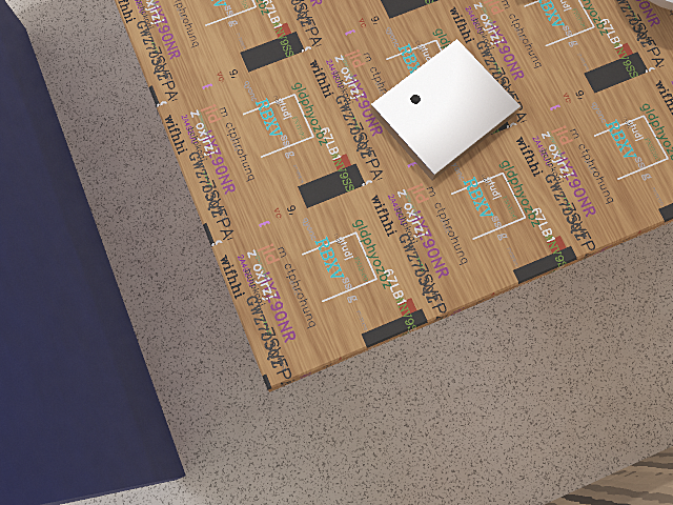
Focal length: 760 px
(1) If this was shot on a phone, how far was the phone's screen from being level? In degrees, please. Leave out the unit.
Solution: 14
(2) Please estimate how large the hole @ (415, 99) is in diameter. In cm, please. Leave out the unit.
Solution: 1.0
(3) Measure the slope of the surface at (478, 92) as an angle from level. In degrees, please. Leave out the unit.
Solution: 0
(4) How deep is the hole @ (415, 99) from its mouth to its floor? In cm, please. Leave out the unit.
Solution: 1.3
